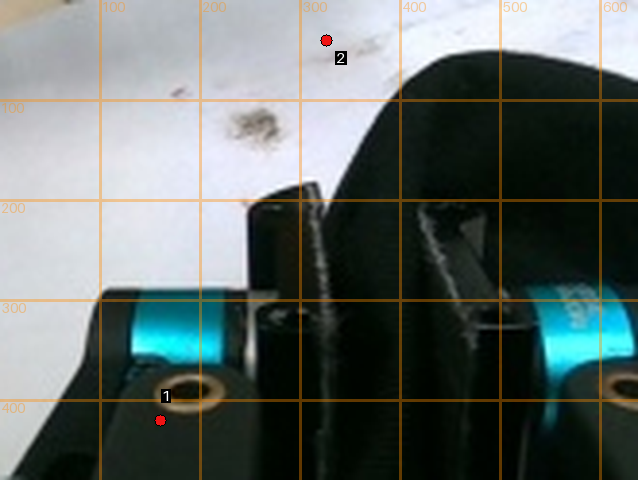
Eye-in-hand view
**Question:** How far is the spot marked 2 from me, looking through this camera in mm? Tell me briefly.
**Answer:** It's roughly 438 mm from the lens.

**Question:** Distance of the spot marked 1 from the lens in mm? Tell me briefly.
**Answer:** 66 mm, roughly.

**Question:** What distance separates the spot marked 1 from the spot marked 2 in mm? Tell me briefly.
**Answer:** Looks like 391 mm.

